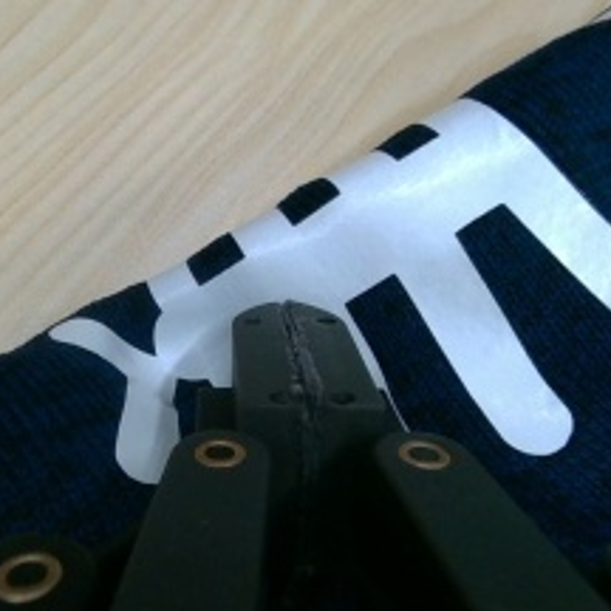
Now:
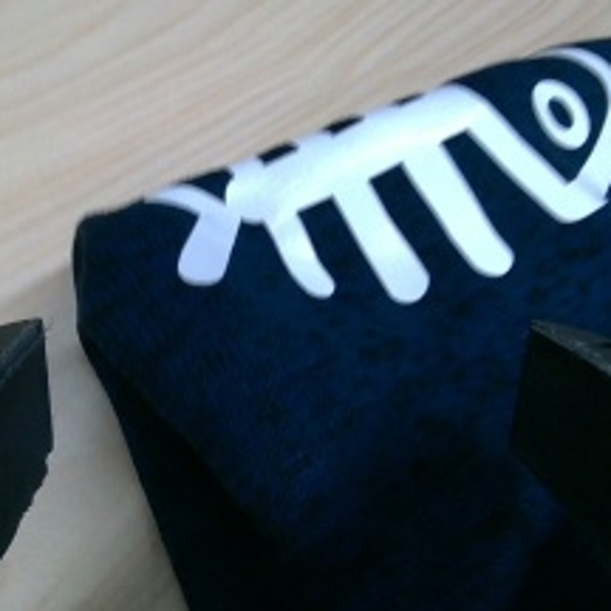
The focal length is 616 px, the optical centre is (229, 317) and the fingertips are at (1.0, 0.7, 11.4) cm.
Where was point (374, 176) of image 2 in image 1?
[353, 297]
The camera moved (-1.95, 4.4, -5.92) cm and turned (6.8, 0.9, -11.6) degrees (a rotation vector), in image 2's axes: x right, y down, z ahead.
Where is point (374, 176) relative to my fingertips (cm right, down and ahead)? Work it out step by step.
Match in image 1: (353, 297)
Lens distortion: small
Without the rotation = (353, 297) rotated by (-6.8, -0.9, 11.6) degrees = (338, 394)
Parallax in y = 394 - 176 = 218 px
Pixels from centre = 394 - 317 = 77 px
Depth = (focal length · move down - pixels from centre · move ahead) / parallax = (616 · 4.4 - 77 · (-5.92)) / 218 = (2710.4 - (-455.84)) / 218 = 3166.24 / 218 = 14.5 cm
Right of the camera = (x - centre x) · depth / focal length = (374 - 229) · 14.5 / 616 = 3.4 cm
Down from the camera = (y - centre y) · depth / focal length = (176 - 317) · 14.5 / 616 = -3.3 cm
From the fingertips = (right, down, depth) - fingertips = (3.4, -3.3, 14.5) - (1.0, 0.7, 11.4) = (2.4, -4.0, 3.1) cm
Between the fingers? no
